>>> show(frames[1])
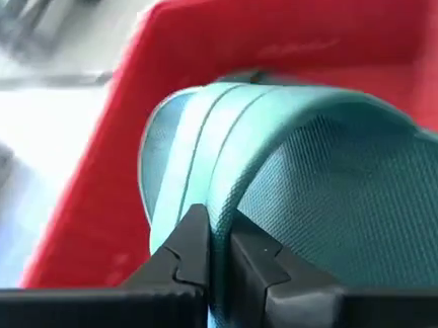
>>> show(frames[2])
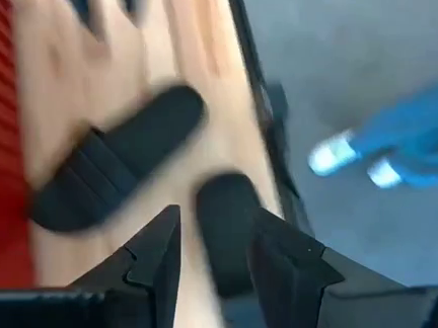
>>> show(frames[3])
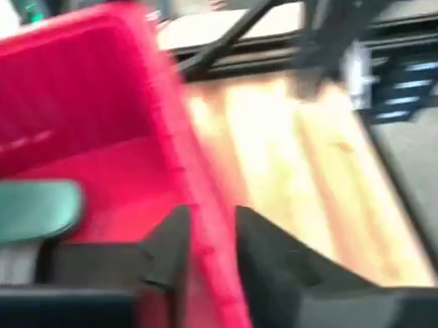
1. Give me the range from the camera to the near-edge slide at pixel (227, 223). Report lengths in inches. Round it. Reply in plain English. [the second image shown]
Relative to the camera, the near-edge slide at pixel (227, 223) sits at a depth of 16 inches.
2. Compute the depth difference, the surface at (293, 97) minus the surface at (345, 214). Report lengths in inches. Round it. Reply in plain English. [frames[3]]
The depth of the surface at (293, 97) minus the depth of the surface at (345, 214) comes out to 4 inches.
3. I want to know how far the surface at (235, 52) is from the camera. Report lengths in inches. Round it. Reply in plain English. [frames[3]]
The surface at (235, 52) appears at a camera distance of 22 inches.
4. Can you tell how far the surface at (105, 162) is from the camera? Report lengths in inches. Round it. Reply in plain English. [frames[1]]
The surface at (105, 162) has a depth from the camera of 19 inches.
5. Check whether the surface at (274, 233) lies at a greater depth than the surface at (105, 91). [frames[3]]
No
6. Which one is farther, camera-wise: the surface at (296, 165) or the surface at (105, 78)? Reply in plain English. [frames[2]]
Of the surface at (296, 165) and the surface at (105, 78), the more remote from the camera is the surface at (296, 165).
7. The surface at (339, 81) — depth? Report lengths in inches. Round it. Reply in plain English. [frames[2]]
The camera sees the surface at (339, 81) at a depth of 61 inches.
